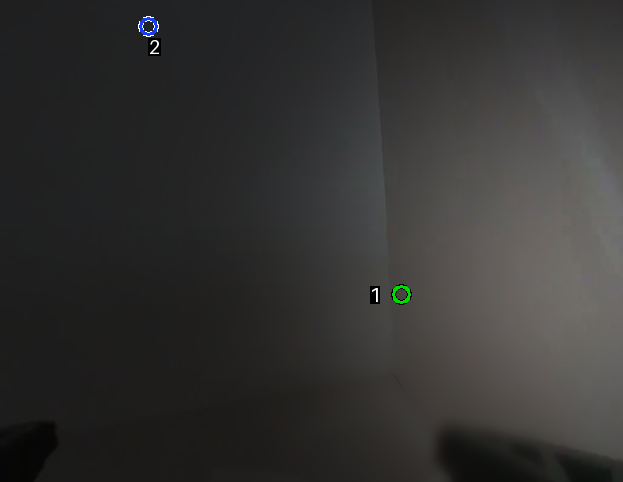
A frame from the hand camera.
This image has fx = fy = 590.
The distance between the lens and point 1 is 51.1 cm.
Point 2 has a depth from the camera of 42.9 cm.
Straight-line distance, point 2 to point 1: 29.8 cm.
